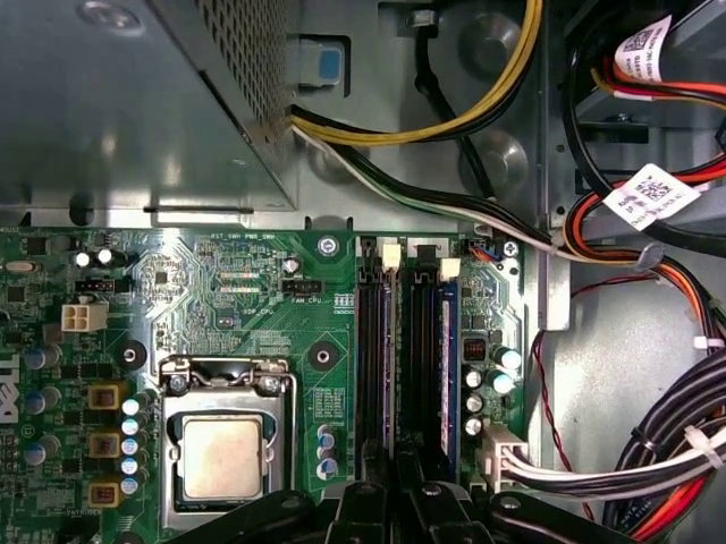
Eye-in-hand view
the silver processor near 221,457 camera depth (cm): 17.0
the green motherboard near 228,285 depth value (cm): 17.7
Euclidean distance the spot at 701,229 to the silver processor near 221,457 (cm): 17.1
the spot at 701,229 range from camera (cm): 11.3
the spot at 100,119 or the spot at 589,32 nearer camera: spot at 100,119
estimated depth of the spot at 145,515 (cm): 17.4
